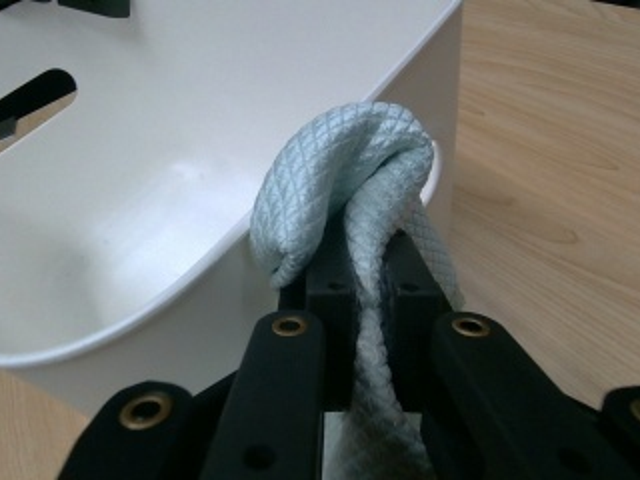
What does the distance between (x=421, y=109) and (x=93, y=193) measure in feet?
0.873

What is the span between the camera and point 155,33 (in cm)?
27.8

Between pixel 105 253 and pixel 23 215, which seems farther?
pixel 105 253

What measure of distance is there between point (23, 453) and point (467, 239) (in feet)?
0.875

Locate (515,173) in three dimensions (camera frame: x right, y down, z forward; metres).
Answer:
(0.125, -0.043, 0.280)

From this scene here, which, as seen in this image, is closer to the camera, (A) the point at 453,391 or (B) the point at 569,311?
(A) the point at 453,391

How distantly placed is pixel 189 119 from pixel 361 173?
0.255m

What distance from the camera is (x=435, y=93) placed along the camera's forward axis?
13.7 centimetres

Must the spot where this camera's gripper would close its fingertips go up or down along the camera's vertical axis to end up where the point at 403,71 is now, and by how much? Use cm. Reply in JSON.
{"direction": "up", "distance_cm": 4.6}

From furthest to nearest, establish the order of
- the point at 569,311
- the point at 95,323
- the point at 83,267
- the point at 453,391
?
1. the point at 83,267
2. the point at 95,323
3. the point at 569,311
4. the point at 453,391

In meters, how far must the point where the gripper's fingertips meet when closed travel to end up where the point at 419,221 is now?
0.023

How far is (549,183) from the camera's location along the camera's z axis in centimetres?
27.0

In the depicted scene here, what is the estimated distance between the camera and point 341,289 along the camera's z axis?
0.261 feet

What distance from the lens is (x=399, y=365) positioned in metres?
0.078

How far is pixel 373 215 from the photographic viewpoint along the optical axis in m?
0.097

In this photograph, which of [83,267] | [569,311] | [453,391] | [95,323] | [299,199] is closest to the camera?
[453,391]

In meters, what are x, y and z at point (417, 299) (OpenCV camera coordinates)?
(0.017, 0.010, 0.076)

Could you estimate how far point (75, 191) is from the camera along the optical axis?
0.994 ft

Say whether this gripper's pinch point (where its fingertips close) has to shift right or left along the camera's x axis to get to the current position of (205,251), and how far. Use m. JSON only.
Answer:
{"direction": "left", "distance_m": 0.083}

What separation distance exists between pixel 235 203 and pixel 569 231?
0.213 metres

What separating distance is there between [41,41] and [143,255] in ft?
0.475

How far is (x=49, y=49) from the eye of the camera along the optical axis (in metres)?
0.262

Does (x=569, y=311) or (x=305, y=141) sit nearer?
(x=305, y=141)

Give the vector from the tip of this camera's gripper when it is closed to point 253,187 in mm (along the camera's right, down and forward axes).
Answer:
(-56, -46, 208)

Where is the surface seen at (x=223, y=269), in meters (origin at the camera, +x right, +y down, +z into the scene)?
(-0.018, 0.005, 0.081)

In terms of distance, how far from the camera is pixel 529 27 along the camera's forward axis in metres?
0.395

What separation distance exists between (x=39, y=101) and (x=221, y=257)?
0.548m
